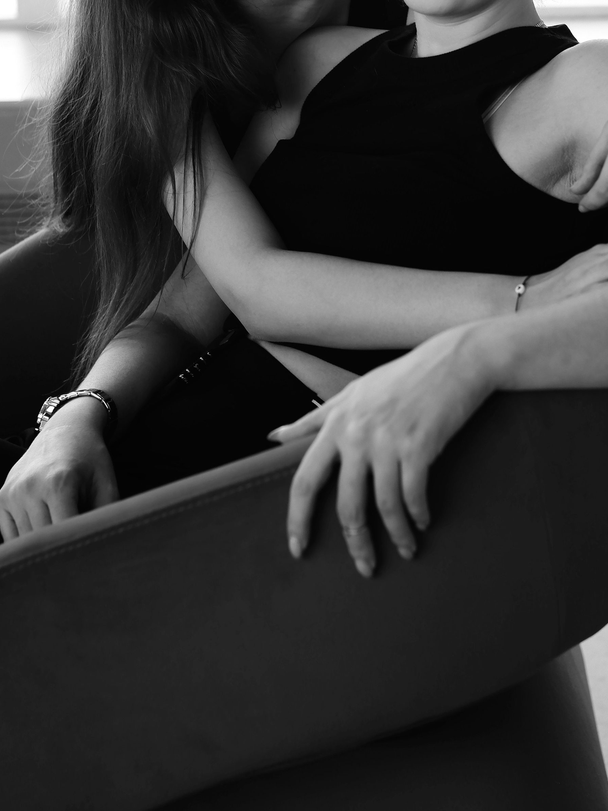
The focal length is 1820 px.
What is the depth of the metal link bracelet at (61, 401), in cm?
134.0
